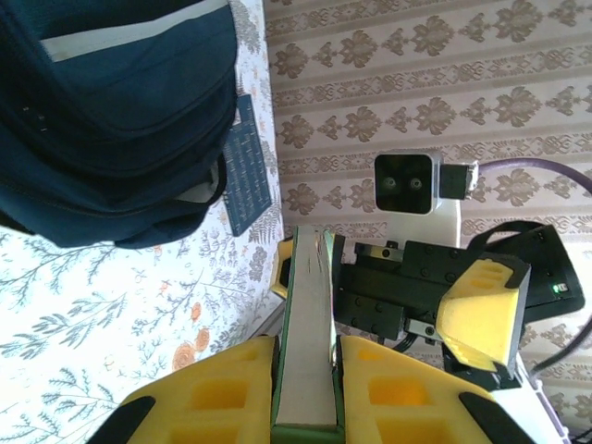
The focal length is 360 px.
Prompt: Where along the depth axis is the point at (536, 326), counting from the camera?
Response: It's about 69 cm away.

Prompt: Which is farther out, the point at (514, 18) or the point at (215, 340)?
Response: the point at (514, 18)

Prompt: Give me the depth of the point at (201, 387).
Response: Estimated at 7 cm.

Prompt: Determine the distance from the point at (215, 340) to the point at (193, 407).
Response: They're about 43 cm apart.

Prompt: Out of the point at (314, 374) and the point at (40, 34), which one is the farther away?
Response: I'd go with the point at (40, 34).

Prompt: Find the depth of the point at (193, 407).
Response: Its depth is about 7 cm.

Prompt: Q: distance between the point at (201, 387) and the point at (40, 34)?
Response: About 18 cm apart.

